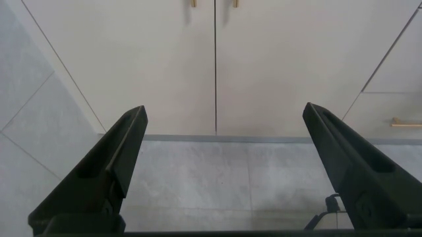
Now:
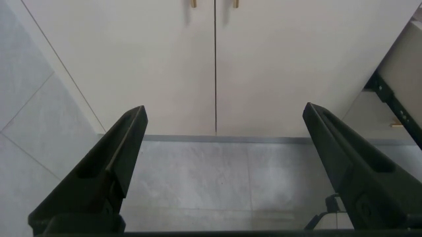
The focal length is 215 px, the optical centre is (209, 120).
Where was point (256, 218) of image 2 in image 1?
[256, 218]
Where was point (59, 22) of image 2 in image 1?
[58, 22]
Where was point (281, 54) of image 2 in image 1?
[281, 54]
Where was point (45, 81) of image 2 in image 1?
[45, 81]
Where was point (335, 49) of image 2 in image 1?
[335, 49]
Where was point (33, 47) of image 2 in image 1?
[33, 47]
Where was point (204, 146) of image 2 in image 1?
[204, 146]
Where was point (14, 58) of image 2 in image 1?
[14, 59]
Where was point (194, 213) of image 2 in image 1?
[194, 213]
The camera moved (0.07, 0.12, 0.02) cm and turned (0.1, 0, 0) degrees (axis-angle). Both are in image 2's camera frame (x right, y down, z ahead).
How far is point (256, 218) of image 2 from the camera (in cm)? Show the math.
Match in image 1: (256, 218)
Lens distortion: small
With the camera's turn undone = (256, 218) rotated by (-0.1, 0, 0) degrees = (256, 218)
Parallax in x = 256 - 256 = 0 px, too small to triangulate
Estimated depth ~ 66.1 cm
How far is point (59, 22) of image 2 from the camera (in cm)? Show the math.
Match in image 1: (58, 22)
Lens distortion: small
With the camera's turn undone = (58, 22) rotated by (-0.1, 0, 0) degrees = (58, 22)
Parallax in x = 58 - 59 = -1 px, too small to triangulate
Estimated depth ~ 46.7 cm
